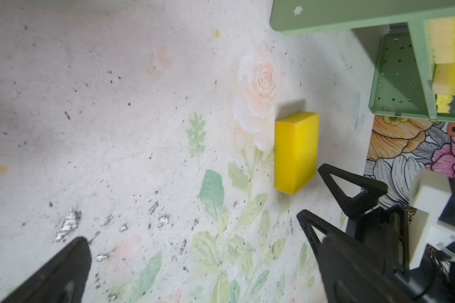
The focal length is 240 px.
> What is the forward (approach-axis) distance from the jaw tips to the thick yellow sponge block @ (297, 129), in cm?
17.6 centimetres
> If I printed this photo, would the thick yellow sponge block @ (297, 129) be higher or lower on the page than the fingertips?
higher
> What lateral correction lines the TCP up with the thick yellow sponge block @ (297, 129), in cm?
right by 10.8 centimetres
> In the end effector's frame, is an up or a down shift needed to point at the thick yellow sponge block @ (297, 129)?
down
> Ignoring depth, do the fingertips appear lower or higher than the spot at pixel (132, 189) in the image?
lower
